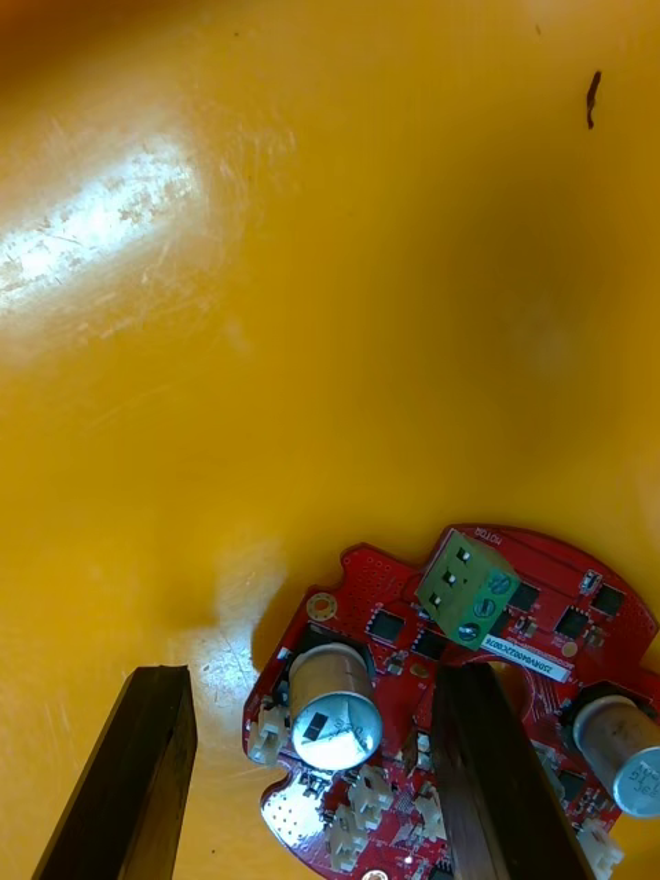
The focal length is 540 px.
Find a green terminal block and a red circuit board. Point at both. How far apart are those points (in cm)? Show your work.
Green terminal block: pixel (464, 587), depth ≈ 9.3 cm
Red circuit board: pixel (299, 811), depth ≈ 11.1 cm
Offset in the image plane ≈ 6.0 cm
Depth offset = 11.1 - 9.3 = 1.8 cm
Straight-line distance = √(offset in the image plane² + depth offset²) = √(6.0² + 1.8²) = 6.3 cm
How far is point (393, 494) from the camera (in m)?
0.106
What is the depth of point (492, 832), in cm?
6.8
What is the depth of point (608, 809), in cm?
12.1
